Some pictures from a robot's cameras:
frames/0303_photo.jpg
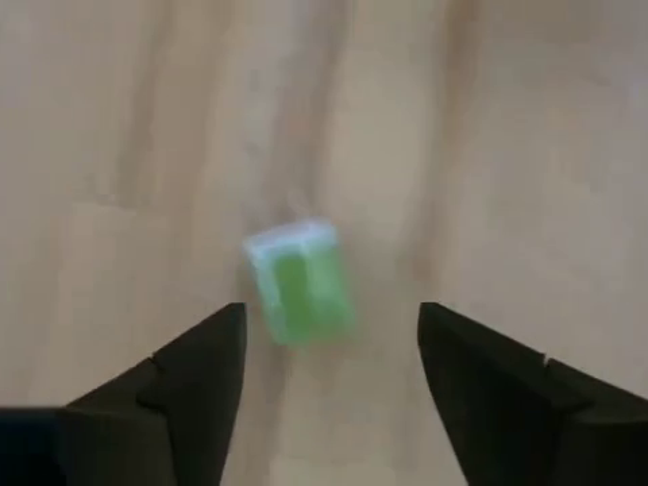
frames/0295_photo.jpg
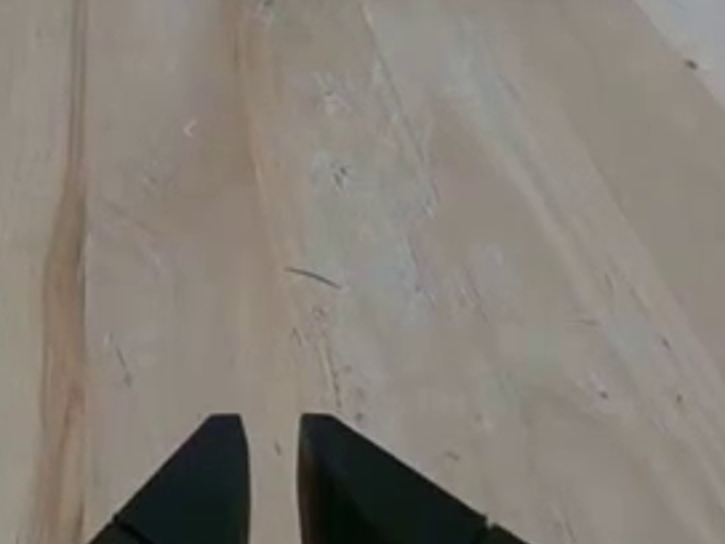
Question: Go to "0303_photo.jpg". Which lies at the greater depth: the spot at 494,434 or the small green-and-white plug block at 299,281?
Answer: small green-and-white plug block at 299,281

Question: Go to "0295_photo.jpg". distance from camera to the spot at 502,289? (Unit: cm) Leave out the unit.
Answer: 22.0

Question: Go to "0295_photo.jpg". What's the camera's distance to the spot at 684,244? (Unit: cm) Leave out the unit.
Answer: 23.9

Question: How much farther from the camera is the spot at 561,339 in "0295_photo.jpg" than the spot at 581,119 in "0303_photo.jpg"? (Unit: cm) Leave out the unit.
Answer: 3.3

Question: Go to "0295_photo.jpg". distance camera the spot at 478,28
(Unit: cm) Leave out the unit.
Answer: 30.3

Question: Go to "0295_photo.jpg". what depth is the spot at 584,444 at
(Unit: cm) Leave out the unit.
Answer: 19.2

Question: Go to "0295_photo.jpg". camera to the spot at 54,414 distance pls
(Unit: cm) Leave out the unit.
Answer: 17.6

